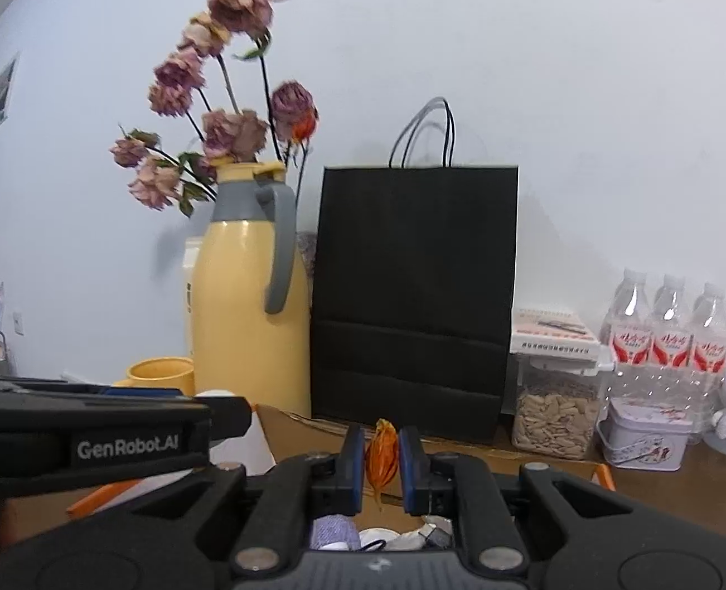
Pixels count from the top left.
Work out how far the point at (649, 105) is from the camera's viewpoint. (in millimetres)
444
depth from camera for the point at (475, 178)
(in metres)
0.45
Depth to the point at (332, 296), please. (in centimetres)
54
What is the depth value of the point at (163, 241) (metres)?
0.80
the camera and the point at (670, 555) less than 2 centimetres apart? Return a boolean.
false
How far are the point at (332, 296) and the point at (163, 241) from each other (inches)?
19
